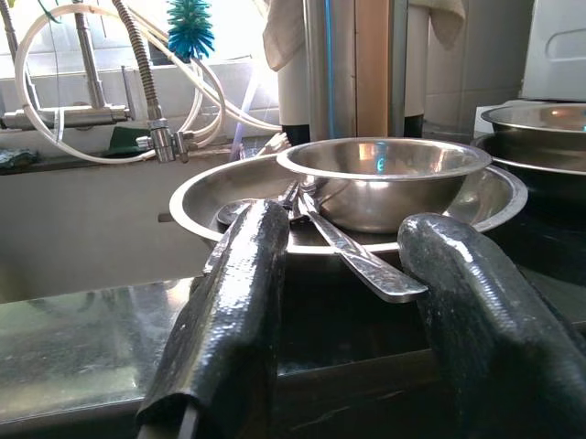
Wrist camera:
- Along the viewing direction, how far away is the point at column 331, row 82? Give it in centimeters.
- 40.7 centimeters.
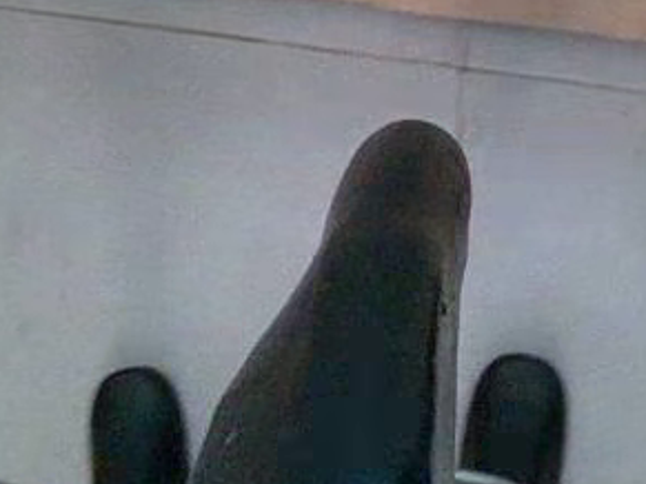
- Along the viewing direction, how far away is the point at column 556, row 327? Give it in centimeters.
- 63.7 centimeters.
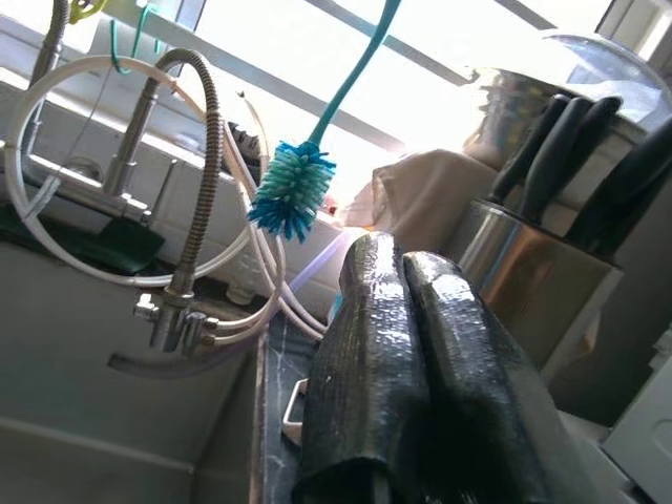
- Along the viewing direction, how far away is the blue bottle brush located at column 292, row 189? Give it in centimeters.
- 36.9 centimeters.
